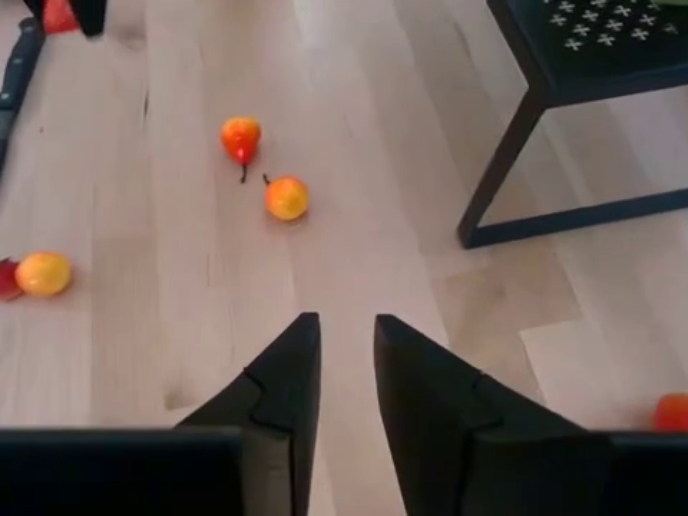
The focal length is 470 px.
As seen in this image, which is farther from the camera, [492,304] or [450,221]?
[450,221]

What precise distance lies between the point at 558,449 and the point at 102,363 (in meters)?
0.311

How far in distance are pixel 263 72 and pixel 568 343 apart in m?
0.321

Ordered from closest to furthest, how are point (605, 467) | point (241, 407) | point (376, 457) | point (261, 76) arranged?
point (605, 467)
point (241, 407)
point (376, 457)
point (261, 76)

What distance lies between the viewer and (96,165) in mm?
355

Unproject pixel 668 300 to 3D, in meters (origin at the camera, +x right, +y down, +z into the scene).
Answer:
(0.220, 0.029, 0.334)

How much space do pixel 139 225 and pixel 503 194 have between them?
275 millimetres

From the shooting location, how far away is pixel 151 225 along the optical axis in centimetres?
33.6

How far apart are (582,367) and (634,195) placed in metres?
0.146

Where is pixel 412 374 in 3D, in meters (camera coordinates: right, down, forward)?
(0.011, 0.020, 0.080)

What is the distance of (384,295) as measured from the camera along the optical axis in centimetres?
32.4

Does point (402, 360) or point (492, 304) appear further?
point (492, 304)

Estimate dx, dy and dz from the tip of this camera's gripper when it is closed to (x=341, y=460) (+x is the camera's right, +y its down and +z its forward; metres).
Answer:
(-0.003, 0.103, 0.170)

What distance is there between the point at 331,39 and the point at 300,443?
1.381 feet

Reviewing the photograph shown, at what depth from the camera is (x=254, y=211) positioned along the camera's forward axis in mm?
346

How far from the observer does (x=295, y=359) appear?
0.079 m

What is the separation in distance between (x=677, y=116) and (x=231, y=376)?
1.341ft

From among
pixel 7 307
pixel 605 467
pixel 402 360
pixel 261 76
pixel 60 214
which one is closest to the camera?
pixel 605 467

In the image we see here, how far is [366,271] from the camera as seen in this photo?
0.331 m

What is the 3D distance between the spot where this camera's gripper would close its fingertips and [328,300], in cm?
21.2

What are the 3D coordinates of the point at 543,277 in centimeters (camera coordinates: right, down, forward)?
(13.9, 1.3, 33.7)

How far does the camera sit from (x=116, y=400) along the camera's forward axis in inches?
11.21

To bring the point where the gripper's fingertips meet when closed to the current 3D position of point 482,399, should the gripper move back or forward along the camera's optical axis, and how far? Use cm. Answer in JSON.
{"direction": "back", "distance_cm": 4.2}

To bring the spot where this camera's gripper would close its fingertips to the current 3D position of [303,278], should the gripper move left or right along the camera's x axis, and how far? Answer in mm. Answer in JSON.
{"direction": "left", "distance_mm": 31}

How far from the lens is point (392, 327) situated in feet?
0.322

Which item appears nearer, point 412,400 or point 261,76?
point 412,400

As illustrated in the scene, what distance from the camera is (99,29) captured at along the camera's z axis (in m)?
0.262
